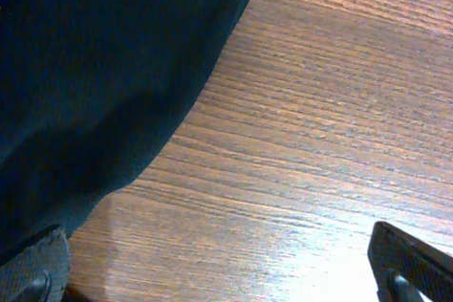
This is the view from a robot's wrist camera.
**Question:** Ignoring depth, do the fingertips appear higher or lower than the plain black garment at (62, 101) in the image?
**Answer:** In the image, the fingertips appear lower than the plain black garment at (62, 101).

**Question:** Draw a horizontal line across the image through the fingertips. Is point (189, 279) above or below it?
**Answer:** In the image, point (189, 279) is below the fingertips.

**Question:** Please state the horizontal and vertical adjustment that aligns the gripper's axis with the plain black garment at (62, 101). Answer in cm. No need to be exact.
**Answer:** The alignment correction needed for the plain black garment at (62, 101) in gripper coordinates is 6 centimeters left and 3 centimeters up.

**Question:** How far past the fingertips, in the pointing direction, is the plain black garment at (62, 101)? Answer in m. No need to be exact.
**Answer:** 0.05 meters from the fingertips.

